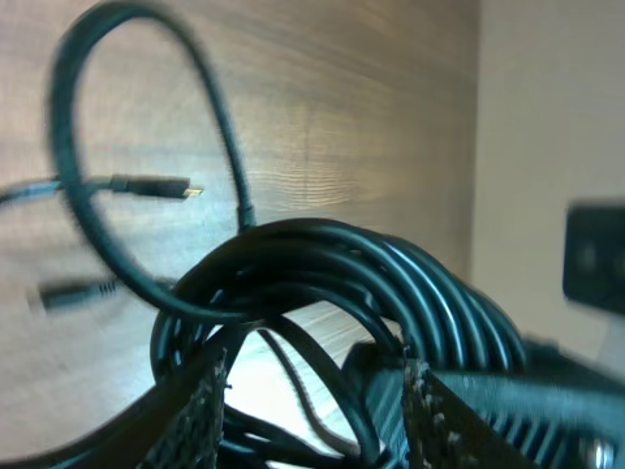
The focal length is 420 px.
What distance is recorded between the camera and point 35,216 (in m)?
0.240

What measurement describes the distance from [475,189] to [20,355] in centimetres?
72.7

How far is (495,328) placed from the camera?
0.420 feet

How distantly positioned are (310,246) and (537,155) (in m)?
0.700

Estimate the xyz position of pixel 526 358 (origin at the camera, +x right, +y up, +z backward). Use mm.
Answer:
(68, -40, -132)

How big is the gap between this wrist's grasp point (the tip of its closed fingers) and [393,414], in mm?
38

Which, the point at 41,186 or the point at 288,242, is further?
the point at 41,186

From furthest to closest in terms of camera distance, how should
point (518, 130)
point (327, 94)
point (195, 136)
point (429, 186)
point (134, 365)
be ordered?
point (518, 130), point (429, 186), point (327, 94), point (195, 136), point (134, 365)

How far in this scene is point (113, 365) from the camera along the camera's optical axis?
283mm

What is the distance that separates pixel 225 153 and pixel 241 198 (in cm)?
4.0

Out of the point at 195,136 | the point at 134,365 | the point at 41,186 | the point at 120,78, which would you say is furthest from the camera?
the point at 195,136

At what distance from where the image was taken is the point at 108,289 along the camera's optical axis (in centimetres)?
27.6

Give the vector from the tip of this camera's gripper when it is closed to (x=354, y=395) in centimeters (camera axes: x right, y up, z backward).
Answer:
(1.2, -1.3, -2.6)

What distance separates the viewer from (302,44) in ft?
1.289

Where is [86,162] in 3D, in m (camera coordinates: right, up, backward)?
(-0.138, 0.044, -0.258)

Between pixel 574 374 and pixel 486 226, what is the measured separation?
0.695 metres

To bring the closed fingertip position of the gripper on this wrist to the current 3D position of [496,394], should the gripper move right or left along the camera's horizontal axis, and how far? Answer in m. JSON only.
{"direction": "right", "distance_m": 0.050}

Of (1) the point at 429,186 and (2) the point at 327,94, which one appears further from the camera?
(1) the point at 429,186

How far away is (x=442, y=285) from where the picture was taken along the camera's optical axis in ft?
0.411

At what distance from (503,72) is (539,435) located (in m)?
0.738

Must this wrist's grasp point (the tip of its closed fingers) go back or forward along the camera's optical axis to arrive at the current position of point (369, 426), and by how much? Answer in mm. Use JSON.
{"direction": "forward", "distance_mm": 25}

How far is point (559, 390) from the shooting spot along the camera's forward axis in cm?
11.3

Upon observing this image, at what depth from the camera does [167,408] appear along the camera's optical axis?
6.9cm

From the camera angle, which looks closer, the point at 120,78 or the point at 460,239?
the point at 120,78

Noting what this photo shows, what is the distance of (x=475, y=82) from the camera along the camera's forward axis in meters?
0.730

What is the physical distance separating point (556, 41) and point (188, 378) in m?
0.788

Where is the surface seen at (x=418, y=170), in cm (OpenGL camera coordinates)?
(15.1, 9.1, -59.7)
